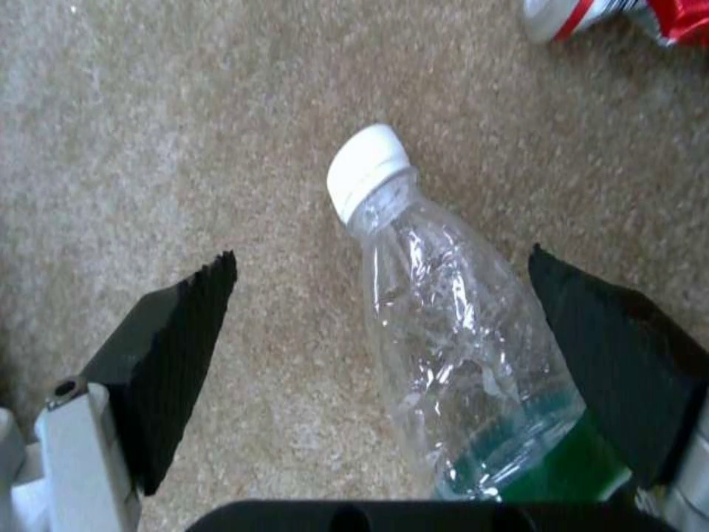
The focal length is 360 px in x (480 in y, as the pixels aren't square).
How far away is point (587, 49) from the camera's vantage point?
0.487 ft

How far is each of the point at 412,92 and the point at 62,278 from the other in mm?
239

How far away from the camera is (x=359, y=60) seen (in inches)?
6.99

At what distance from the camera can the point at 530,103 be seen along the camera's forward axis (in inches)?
6.12

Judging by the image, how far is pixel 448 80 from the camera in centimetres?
16.5

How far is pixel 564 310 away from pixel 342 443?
113 mm

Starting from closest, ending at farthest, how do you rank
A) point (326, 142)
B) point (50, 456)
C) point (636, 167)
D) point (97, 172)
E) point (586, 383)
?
point (50, 456) < point (586, 383) < point (636, 167) < point (326, 142) < point (97, 172)

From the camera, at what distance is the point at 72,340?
233 mm

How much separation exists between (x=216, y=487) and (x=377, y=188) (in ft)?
0.508

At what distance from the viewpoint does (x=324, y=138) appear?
0.598 feet

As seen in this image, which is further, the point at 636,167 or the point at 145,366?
the point at 636,167

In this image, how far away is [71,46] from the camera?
0.235m

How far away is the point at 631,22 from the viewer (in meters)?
0.144

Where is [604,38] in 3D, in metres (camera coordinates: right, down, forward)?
(0.102, -0.070, 0.147)

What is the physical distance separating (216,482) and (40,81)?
0.233 meters

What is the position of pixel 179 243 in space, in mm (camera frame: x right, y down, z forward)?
(-101, -10, 207)

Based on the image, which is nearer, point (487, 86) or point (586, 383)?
point (586, 383)

